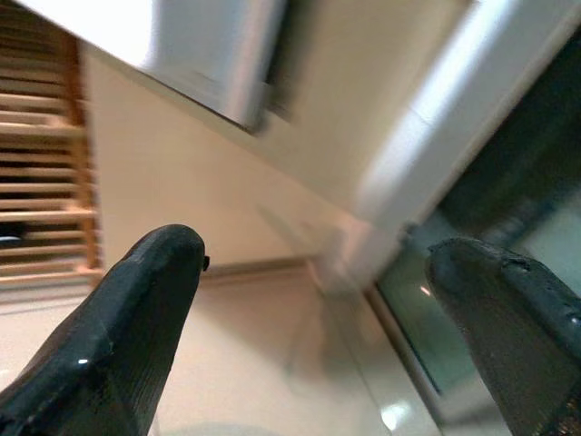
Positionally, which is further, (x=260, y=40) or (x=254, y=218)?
(x=254, y=218)

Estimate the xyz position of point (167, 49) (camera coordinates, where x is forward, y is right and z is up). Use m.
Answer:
(0.271, -0.090, 0.124)

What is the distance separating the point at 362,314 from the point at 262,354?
306mm

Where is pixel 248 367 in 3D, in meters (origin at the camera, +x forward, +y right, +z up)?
(0.848, -0.094, -0.348)

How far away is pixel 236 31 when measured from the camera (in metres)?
0.284

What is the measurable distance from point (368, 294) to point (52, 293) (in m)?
0.801

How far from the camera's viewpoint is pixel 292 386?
2.783 ft

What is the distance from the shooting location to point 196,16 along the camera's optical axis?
0.262 meters

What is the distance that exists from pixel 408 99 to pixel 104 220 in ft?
2.098

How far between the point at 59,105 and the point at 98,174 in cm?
13.2

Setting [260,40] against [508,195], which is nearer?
[260,40]

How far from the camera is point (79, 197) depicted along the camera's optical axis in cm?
68.1

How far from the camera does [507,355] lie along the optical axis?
76 mm

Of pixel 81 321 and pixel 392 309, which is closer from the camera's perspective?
pixel 81 321

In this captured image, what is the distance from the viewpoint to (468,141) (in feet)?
2.826

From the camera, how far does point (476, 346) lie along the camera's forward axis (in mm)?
85

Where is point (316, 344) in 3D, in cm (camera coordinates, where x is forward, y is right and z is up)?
(91.9, 6.8, -32.0)

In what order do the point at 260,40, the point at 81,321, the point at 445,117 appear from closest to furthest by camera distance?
the point at 81,321
the point at 260,40
the point at 445,117

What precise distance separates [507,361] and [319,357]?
883mm

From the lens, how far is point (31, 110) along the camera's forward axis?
0.556 meters

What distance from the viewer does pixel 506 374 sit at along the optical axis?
0.252ft

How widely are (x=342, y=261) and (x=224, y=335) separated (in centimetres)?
40.7

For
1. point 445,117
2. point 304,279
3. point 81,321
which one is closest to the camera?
point 81,321
